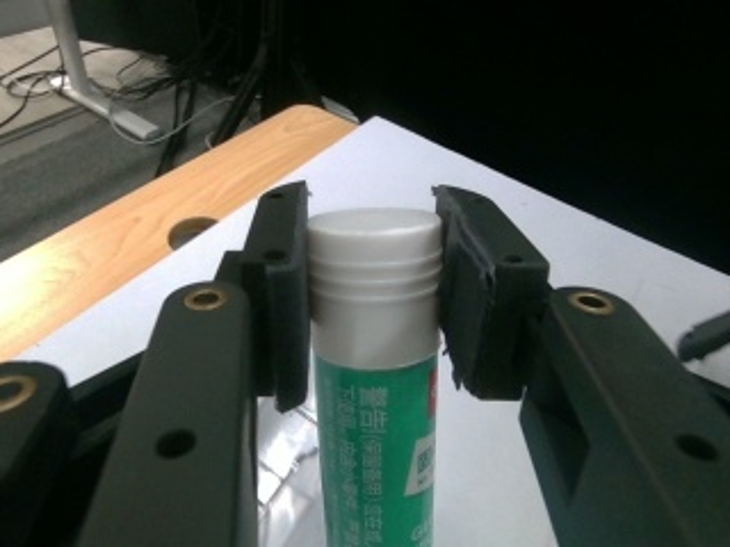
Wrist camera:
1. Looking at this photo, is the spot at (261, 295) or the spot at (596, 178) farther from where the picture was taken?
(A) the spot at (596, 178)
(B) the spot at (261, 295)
A
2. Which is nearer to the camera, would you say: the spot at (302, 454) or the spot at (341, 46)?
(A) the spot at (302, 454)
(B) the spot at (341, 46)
A
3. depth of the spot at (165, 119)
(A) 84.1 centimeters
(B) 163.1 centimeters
B
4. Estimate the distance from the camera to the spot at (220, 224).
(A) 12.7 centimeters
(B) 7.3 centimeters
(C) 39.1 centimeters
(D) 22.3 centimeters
C
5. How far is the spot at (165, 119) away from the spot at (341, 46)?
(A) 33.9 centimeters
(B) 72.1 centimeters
B
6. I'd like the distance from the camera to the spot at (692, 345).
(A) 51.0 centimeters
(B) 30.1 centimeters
B
